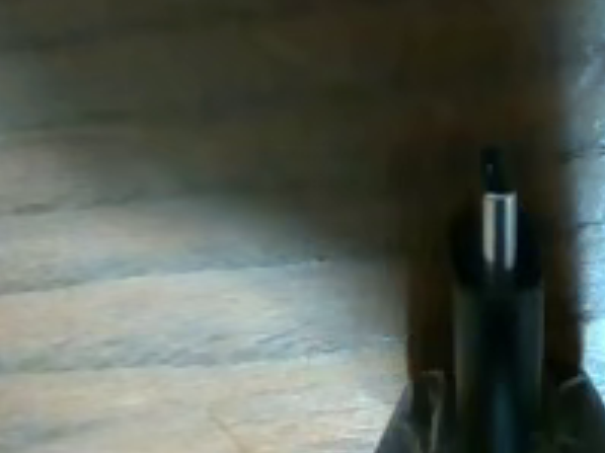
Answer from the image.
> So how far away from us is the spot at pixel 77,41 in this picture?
7 cm or so.
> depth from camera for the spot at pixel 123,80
Looks like 7 cm.
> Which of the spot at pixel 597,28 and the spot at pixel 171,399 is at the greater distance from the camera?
Probably the spot at pixel 171,399.
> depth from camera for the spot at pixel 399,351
The spot at pixel 399,351 sits about 9 cm away.
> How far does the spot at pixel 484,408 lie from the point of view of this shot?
9 cm or so.
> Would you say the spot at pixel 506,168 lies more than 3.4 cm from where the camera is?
Yes.
